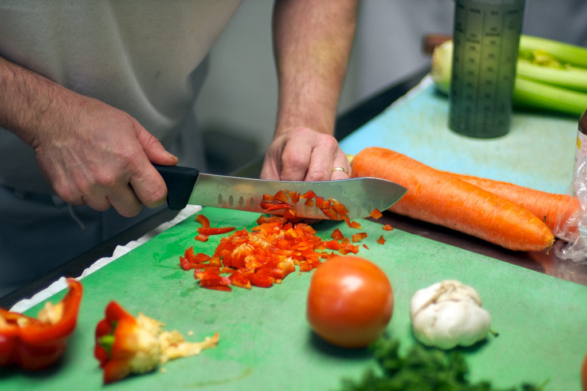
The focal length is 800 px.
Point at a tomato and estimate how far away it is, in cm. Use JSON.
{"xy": [348, 301], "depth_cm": 58.6}
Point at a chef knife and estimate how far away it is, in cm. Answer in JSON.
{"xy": [255, 189], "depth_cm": 75.0}
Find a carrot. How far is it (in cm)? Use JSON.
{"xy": [454, 201], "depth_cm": 75.8}
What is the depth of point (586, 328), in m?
0.639
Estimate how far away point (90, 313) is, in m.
0.659
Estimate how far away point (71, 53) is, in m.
0.787
